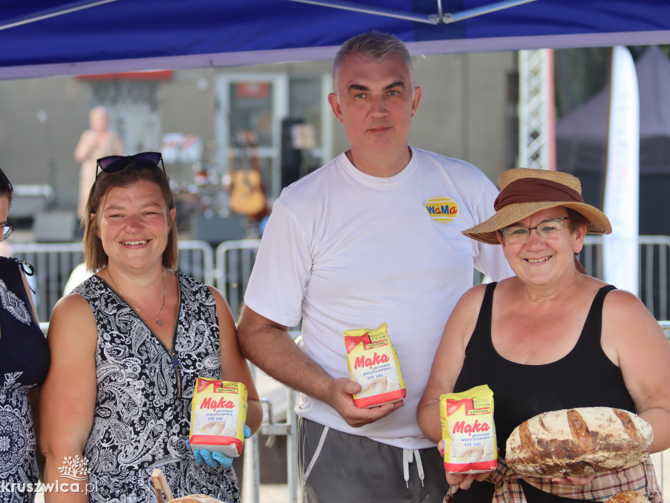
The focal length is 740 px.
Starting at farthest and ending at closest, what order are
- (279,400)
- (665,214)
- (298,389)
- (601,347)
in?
(665,214) > (279,400) > (298,389) > (601,347)

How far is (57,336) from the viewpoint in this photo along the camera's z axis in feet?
7.68

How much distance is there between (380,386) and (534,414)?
0.45 metres

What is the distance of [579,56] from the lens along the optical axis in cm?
1349

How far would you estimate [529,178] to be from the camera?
2313mm

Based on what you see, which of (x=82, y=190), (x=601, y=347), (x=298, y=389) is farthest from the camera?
(x=82, y=190)

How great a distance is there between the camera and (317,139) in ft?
46.9

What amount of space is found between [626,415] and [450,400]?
0.45 metres

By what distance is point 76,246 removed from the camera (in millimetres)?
8741

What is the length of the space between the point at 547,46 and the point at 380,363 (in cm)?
171

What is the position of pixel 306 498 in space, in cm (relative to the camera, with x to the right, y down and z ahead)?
(-10, 91, 272)

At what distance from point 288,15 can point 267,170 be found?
1166 cm

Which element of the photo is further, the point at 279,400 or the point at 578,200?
the point at 279,400

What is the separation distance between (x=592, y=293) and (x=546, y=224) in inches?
10.0

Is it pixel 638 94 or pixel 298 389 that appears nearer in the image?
pixel 298 389

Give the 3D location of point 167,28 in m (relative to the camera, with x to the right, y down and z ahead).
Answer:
(-0.69, -0.93, 3.07)

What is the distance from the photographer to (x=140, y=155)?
8.47ft

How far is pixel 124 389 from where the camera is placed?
7.63ft

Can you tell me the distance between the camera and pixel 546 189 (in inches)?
88.4

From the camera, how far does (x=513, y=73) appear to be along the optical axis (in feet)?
43.6

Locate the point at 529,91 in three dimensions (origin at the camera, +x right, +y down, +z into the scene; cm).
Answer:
(272, -224, 1034)

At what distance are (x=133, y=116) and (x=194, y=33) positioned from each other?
12.0 m

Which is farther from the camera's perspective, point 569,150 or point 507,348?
point 569,150
